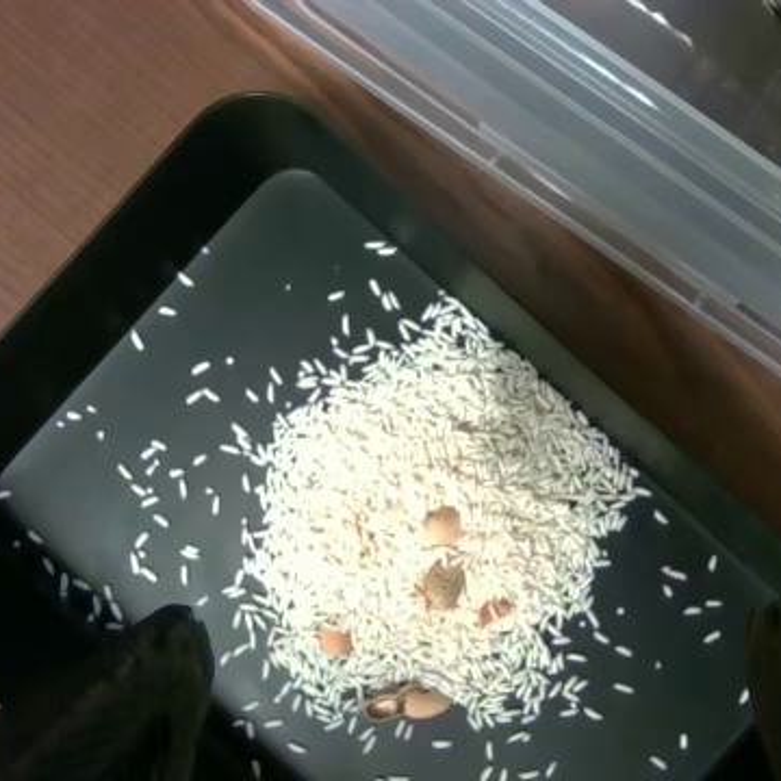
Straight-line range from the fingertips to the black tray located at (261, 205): 188 millimeters.
